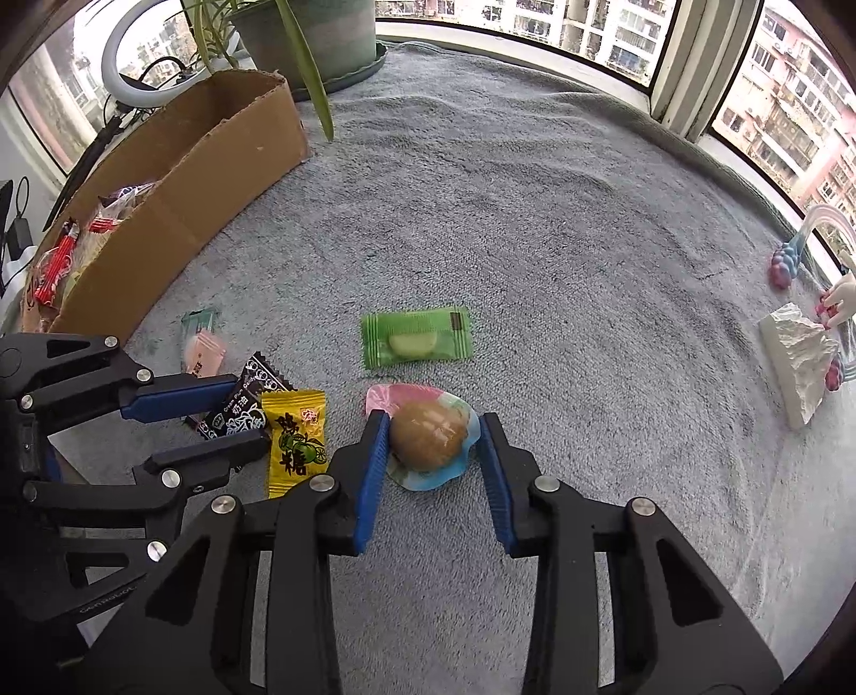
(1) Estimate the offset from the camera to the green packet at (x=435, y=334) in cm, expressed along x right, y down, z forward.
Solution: (0.2, -0.1, 14.0)
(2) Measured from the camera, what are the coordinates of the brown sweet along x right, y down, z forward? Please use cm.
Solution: (-0.1, 3.1, 10.8)
